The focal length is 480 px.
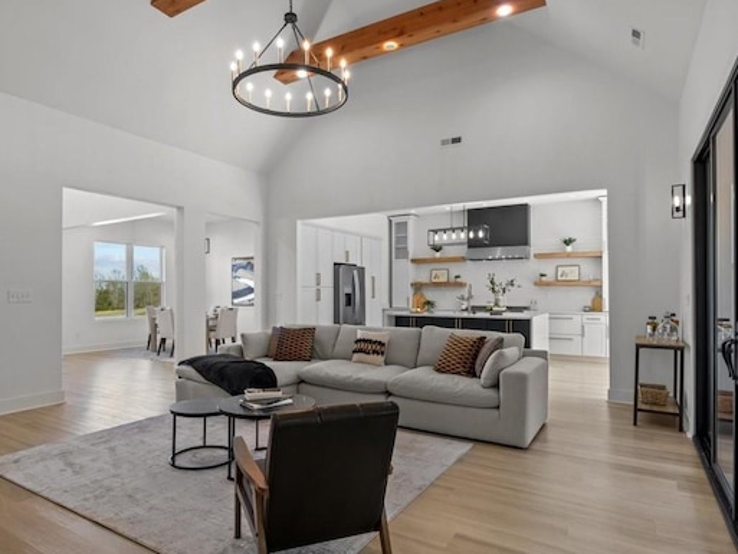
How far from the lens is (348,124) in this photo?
7.36m

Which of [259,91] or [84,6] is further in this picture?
[259,91]

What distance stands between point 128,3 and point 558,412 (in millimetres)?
5893

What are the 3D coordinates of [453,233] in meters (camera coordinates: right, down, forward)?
(1.51, -0.78, 8.87)

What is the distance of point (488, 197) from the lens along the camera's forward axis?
6.34 meters

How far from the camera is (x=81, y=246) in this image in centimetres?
938

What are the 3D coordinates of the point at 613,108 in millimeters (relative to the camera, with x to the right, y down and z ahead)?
(2720, -1884, 5646)

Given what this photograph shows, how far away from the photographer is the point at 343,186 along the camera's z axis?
745 centimetres

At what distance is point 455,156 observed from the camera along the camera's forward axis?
258 inches

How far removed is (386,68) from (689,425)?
5.46 metres

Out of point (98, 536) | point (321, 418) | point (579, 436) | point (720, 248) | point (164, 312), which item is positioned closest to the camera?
point (321, 418)

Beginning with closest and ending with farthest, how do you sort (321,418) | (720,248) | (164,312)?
1. (321,418)
2. (720,248)
3. (164,312)

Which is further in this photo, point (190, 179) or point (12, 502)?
point (190, 179)

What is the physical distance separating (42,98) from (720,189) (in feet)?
20.1

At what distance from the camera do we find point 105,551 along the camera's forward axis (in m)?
2.24

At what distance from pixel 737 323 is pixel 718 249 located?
118 cm

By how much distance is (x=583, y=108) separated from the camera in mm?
5791

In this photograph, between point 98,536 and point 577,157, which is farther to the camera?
point 577,157

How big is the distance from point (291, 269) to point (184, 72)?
11.4 ft

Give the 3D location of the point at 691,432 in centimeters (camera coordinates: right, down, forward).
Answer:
(263, 128, 418)

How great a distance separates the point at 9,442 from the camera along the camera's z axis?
3713 mm

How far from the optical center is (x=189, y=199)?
6.77 meters

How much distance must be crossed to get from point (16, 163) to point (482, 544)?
5375 mm
